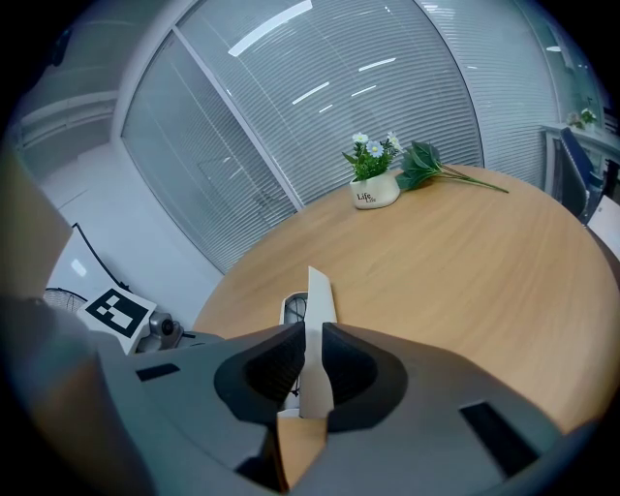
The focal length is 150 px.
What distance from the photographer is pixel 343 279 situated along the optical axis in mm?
234

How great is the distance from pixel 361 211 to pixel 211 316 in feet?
1.79

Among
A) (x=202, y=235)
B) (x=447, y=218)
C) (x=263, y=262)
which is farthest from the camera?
(x=202, y=235)

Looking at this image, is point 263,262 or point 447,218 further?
point 263,262

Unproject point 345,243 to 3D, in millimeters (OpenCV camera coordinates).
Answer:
(72, -10, 313)

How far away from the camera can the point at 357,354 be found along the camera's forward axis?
0.213ft

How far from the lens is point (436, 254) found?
0.560ft

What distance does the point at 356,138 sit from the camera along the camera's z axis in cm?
30.8

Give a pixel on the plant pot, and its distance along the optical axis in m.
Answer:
[375,195], 0.343 m

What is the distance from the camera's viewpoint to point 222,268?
1324 millimetres

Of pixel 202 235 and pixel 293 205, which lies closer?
pixel 293 205

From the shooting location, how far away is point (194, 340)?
137mm

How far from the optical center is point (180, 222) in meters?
1.09

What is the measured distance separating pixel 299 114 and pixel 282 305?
2.761 feet

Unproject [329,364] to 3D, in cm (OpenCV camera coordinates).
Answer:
(1.3, 8.3, 8.8)

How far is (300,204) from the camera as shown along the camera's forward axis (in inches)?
33.30

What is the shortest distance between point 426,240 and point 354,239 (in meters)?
0.14

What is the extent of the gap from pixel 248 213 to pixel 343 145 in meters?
0.72
